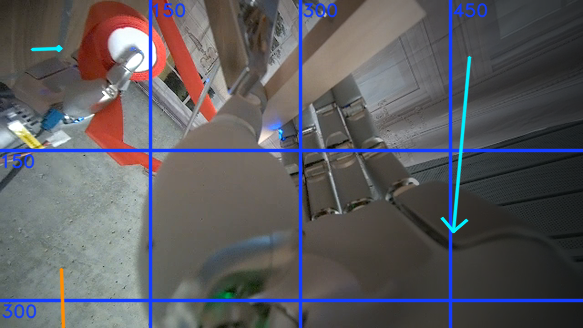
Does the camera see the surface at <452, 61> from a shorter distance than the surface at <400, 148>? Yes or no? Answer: yes
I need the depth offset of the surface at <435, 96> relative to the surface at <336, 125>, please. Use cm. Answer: about 44 centimetres
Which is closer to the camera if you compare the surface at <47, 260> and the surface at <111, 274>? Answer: the surface at <47, 260>
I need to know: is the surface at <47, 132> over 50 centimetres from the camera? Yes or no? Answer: no
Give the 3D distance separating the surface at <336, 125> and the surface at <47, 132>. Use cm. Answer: about 39 centimetres
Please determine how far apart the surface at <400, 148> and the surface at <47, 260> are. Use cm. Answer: about 108 centimetres
